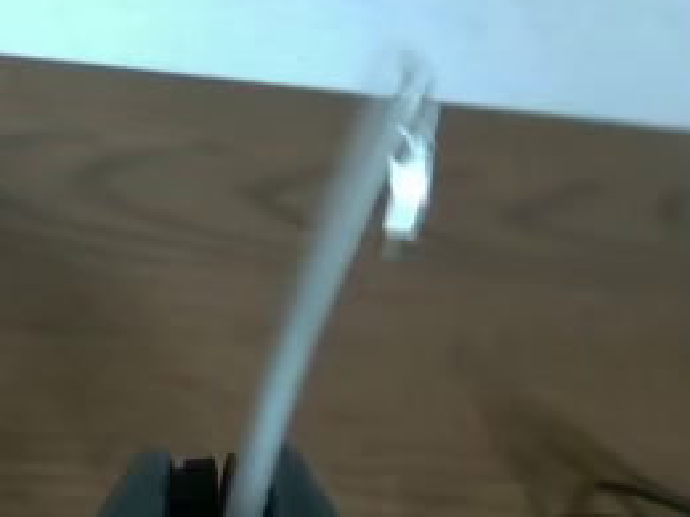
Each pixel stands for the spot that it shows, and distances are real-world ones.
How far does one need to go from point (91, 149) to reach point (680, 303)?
423 millimetres

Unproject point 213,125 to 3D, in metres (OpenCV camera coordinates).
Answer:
(-0.092, -0.092, 0.587)

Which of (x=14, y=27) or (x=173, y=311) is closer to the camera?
(x=173, y=311)

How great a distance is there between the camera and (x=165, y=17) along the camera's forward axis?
55.7 cm

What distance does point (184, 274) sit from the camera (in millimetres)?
513

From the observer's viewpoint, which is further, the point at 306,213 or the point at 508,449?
the point at 306,213

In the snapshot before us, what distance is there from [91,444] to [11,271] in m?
0.111

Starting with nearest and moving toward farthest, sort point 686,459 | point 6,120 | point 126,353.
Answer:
point 126,353 → point 6,120 → point 686,459

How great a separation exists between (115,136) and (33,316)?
0.145m

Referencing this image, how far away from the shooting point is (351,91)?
0.654 metres

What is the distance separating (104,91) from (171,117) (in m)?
0.049

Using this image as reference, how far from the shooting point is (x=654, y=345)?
618 millimetres

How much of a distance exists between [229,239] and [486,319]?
174 mm

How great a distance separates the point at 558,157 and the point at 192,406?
1.213 ft

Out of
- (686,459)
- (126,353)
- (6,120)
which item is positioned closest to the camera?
(126,353)

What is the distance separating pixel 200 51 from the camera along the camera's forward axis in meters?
0.589

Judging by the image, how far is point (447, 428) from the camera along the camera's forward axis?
52.3 centimetres

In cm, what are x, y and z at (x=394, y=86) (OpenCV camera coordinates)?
(3.5, -13.1, 65.5)

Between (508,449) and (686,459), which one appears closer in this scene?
(508,449)

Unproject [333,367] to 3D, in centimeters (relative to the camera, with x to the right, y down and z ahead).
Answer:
(-0.9, 6.3, 51.7)

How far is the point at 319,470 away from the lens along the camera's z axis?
0.478 metres

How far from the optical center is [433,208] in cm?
61.6

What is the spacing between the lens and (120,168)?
0.538 metres
